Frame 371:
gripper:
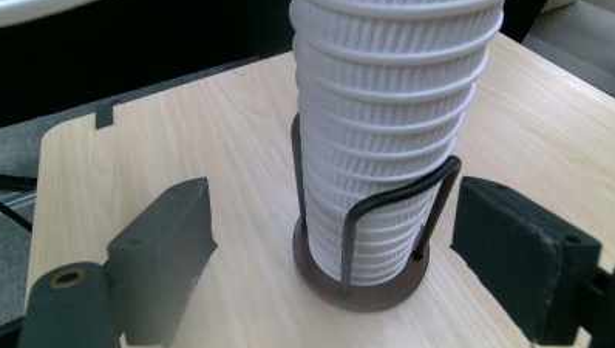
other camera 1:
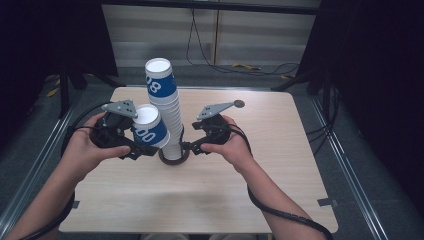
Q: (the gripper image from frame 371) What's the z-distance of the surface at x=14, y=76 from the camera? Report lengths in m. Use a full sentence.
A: The picture puts the surface at x=14, y=76 at a depth of 1.132 m.
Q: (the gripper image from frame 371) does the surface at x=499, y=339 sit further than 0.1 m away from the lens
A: Yes
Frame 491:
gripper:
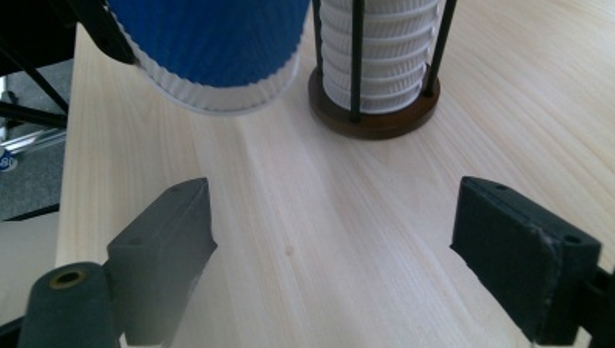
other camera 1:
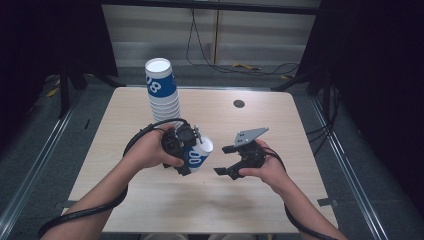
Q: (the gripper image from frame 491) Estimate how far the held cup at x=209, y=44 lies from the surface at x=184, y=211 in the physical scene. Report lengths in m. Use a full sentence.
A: A string stretched from the surface at x=184, y=211 to the held cup at x=209, y=44 would measure 0.048 m.
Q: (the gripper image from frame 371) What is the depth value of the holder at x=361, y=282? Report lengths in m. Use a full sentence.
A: Along the camera's viewing axis, the holder at x=361, y=282 is 0.237 m out.
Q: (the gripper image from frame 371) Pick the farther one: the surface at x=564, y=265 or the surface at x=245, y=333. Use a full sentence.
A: Between the surface at x=564, y=265 and the surface at x=245, y=333, the more distant from the lens is the surface at x=245, y=333.
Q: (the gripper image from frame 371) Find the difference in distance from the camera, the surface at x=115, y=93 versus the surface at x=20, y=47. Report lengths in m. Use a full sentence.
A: The front-to-back separation from the surface at x=20, y=47 back to the surface at x=115, y=93 is 0.244 m.
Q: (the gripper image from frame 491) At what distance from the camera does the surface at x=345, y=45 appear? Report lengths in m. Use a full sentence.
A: The surface at x=345, y=45 has a depth from the camera of 0.220 m.
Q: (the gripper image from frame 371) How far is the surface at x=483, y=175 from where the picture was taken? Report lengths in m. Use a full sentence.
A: The estimated depth of the surface at x=483, y=175 from the camera is 0.316 m.
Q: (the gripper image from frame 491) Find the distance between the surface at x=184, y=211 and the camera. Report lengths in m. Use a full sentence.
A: The z-distance from the camera to the surface at x=184, y=211 is 0.078 m.
